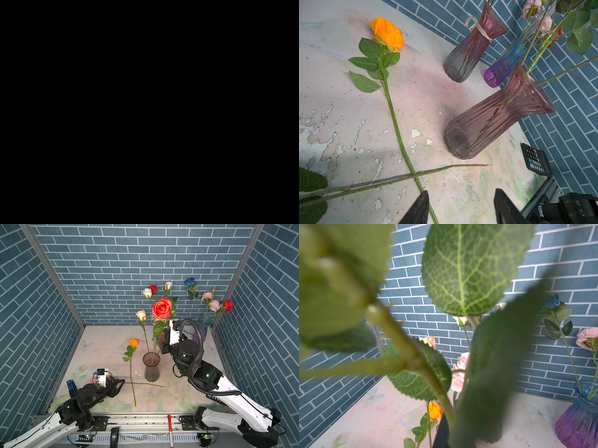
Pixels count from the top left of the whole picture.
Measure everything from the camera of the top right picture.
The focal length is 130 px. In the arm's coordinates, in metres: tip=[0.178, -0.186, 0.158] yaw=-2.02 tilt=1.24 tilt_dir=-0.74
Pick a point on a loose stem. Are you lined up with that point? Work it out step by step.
Loose stem: pixel (442, 169)
Going straight down, the gripper lands at: (393, 213)
Error right in the image: about 0.074 m
Error up in the image: about 0.076 m
Image right, in the arm's axes = (cos(yaw), sin(yaw)) = (cos(-2.02), sin(-2.02)) = (-0.434, -0.901)
Image up, in the arm's axes = (-sin(yaw), cos(yaw)) = (0.901, -0.434)
Move = error right * image right + error up * image up = 0.074 * (-0.434, -0.901) + 0.076 * (0.901, -0.434) = (0.036, -0.100) m
New position = tip + move = (0.178, -0.186) + (0.036, -0.100) = (0.214, -0.286) m
Distance to move = sqrt(0.036^2 + (-0.100)^2) = 0.106 m
Lined up (within 0.02 m)? 0.106 >= 0.02, so no
